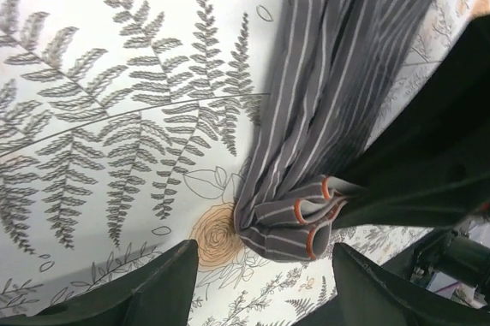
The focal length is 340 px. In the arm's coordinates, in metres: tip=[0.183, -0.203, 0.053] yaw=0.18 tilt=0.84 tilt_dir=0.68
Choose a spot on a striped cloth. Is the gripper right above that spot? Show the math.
Striped cloth: pixel (347, 47)
Spot straight below the gripper: (214, 218)
Offset right in the image: about 0.072 m
Offset up in the image: about 0.077 m
Image right, in the arm's axes = (cos(yaw), sin(yaw)) = (cos(0.18), sin(0.18)) = (0.984, 0.179)
Image up, in the arm's axes = (-sin(yaw), cos(yaw)) = (-0.179, 0.984)
Move = offset right * image right + offset up * image up = 0.072 * (0.984, 0.179) + 0.077 * (-0.179, 0.984) = (0.057, 0.089) m
Goal = tip + move = (0.183, -0.203) + (0.057, 0.089) = (0.240, -0.114) m
Length of the move = sqrt(0.057^2 + 0.089^2) = 0.106 m
Lined up (within 0.02 m)? 0.106 >= 0.02, so no
